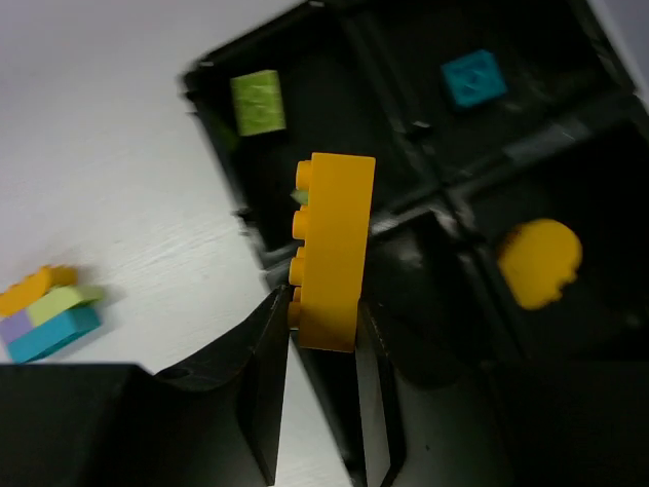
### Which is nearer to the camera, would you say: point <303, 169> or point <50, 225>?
point <303, 169>

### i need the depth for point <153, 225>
approx. 34.2 cm

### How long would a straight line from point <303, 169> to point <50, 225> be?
approx. 32.7 cm

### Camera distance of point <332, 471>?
approx. 31.3 cm

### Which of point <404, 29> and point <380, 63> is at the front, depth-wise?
point <380, 63>

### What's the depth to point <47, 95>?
approx. 36.2 cm

